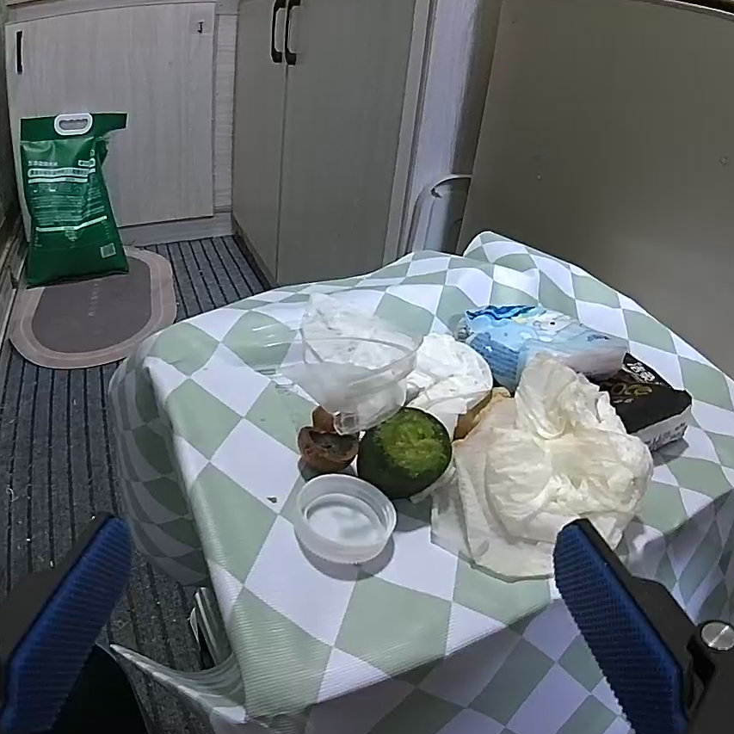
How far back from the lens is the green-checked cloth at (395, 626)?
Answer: It's roughly 13.0 cm from the lens.
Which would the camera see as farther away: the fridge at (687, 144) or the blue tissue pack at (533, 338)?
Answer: Farther: the fridge
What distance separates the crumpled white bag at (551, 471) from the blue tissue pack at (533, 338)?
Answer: About 7.2 cm apart.
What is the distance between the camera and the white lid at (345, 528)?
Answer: 16.1 cm from the camera.
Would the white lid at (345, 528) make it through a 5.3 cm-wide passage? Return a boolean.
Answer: true
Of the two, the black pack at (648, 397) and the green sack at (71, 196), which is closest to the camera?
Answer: It's the black pack.
